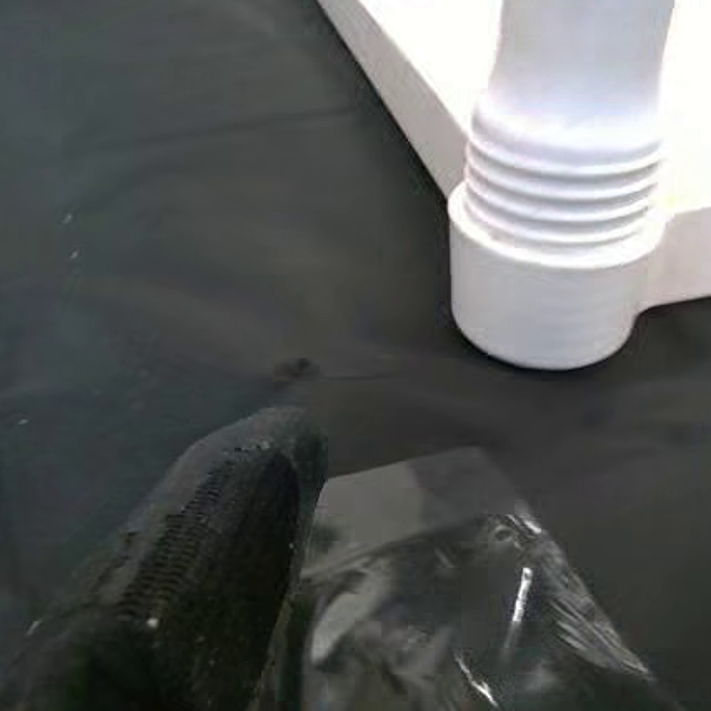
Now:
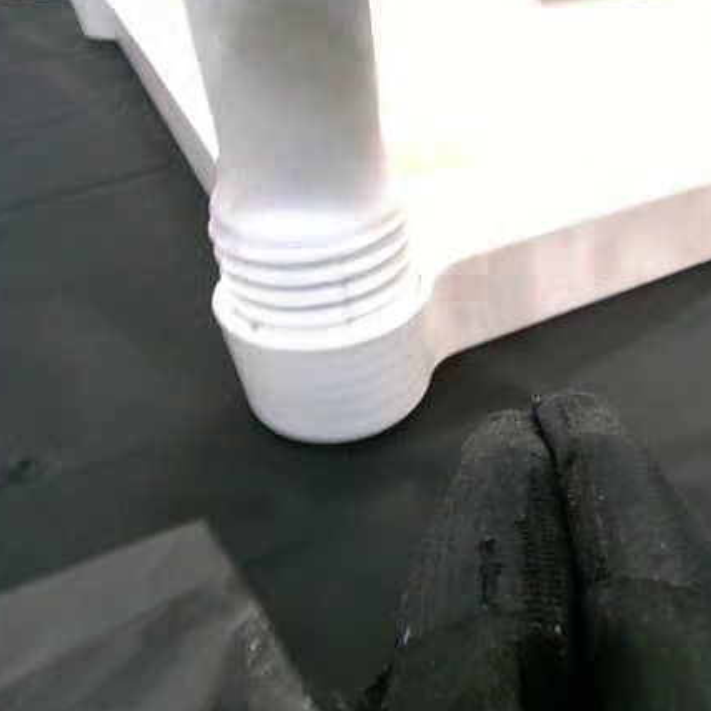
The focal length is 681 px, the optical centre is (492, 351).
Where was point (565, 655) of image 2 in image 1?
on the gripper
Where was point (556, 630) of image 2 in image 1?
on the gripper
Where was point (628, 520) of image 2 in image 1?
on the gripper
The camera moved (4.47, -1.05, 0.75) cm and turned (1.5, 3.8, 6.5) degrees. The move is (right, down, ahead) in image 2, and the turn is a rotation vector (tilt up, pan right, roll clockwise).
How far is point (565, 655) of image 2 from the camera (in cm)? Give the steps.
Same point in image 1: it moves with the camera, so can't triangulate
Depth by eye ~ 6.0 cm
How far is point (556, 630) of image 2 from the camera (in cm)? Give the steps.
Same point in image 1: it moves with the camera, so can't triangulate
Depth by eye ~ 6.1 cm
